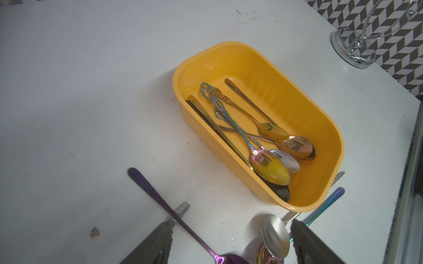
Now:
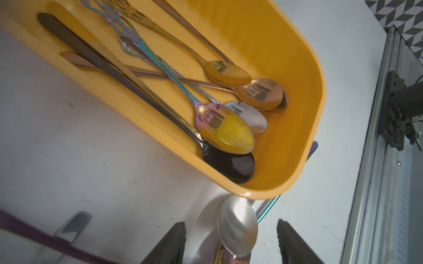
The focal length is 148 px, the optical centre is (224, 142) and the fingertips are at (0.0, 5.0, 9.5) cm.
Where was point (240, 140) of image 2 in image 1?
[280, 175]
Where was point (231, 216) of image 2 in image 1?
[270, 226]
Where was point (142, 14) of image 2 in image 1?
[227, 97]
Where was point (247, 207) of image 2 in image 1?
[281, 226]
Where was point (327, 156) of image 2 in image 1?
[355, 203]
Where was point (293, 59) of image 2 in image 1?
[319, 124]
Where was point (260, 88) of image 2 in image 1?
[295, 142]
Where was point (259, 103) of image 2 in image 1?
[294, 152]
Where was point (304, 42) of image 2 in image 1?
[325, 116]
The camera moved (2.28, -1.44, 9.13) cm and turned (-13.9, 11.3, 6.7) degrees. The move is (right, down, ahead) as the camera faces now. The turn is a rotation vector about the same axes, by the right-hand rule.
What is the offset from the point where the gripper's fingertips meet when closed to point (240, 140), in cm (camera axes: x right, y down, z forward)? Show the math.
Same point in image 1: (280, 175)
Lens distortion: small
With the camera's turn undone = (280, 175) rotated by (13.9, -11.3, -6.7) degrees = (249, 133)
Shift in x = 249 - 240 = 9 px, too small to triangulate
Depth by eye ≈ 13.8 cm
Right of the camera = (x - centre x) × depth / focal length = (240 - 224) × 13.8 / 148 = 1.5 cm
Down from the camera = (y - centre y) × depth / focal length = (140 - 142) × 13.8 / 148 = -0.2 cm
Offset = (right, down, depth) - fingertips = (1.5, -0.2, 13.8) - (0.0, 5.0, 9.5) = (1.5, -5.2, 4.3) cm
Would closing now pinch that exact spot? no
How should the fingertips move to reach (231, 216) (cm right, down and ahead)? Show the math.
Same point in image 1: (270, 226)
Lens distortion: small
With the camera's turn undone = (270, 226) rotated by (13.9, -11.3, -6.7) degrees = (243, 178)
Shift in y = 178 - 216 = -38 px
Pixels from centre = 178 - 142 = 36 px
Depth = (focal length × move down - pixels from centre × move ahead) / shift = (148 × (-1.44) - 36 × 9.13) / (-38) = (-213.12 - 328.68) / (-38) = -541.8 / (-38) = 14.3 cm
Right of the camera ≈ 0.7 cm
Down from the camera ≈ 6.7 cm
Offset = (right, down, depth) - fingertips = (0.7, 6.7, 14.3) - (0.0, 5.0, 9.5) = (0.7, 1.7, 4.8) cm
Would closing now pinch that exact spot? no
